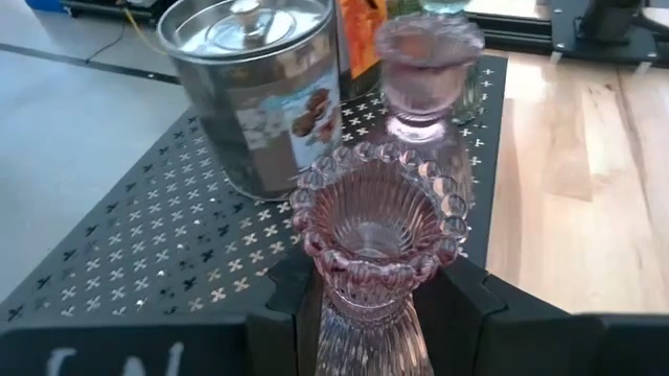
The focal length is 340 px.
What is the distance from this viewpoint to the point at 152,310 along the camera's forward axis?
0.154 metres

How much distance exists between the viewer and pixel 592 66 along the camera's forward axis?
0.471 meters

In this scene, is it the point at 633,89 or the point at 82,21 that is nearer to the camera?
the point at 633,89

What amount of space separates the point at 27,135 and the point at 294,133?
217.9cm

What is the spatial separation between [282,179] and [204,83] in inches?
2.40

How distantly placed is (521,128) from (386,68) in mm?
346

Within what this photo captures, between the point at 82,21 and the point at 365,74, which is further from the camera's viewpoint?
the point at 82,21

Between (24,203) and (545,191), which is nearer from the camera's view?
(545,191)

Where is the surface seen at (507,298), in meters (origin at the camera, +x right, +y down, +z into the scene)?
(0.032, 0.020, 0.063)

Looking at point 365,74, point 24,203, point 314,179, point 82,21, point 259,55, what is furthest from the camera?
point 82,21

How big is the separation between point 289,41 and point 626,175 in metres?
0.396

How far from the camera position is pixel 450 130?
15.0 centimetres

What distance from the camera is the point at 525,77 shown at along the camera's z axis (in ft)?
1.523

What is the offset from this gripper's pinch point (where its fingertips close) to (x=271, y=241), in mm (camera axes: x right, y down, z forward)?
(-44, 7, 64)

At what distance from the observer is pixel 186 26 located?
144 mm

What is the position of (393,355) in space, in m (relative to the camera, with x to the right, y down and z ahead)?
(0.021, 0.060, 0.123)

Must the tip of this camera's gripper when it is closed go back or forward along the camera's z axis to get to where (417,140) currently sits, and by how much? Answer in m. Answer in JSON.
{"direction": "forward", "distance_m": 0.035}

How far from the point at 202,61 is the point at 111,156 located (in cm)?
174.6

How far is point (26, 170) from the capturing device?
1.529 m

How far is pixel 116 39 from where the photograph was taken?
7.143 ft

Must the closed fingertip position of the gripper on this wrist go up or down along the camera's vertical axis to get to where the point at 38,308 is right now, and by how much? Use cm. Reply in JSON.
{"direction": "down", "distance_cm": 3.6}

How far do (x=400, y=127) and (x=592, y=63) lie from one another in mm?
496

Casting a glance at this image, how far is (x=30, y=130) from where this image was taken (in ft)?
5.605

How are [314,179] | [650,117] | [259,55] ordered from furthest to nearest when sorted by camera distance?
[650,117] > [259,55] > [314,179]

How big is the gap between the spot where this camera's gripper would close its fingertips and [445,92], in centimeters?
6.5

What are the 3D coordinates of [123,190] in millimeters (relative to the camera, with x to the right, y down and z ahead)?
(-128, 0, 201)

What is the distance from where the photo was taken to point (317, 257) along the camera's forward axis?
7.0 cm
